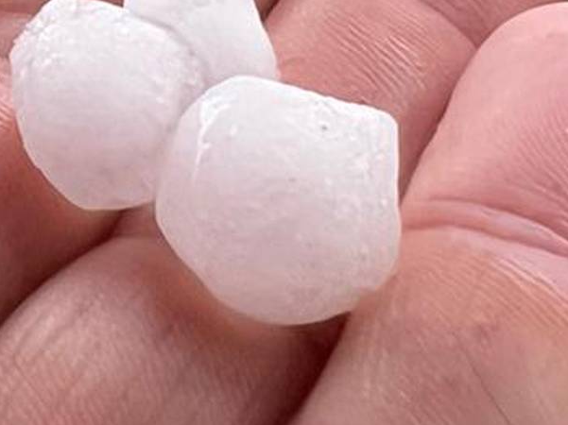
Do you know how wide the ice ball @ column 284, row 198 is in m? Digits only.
0.014
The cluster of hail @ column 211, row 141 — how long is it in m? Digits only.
0.024
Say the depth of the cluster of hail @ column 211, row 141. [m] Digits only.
0.124
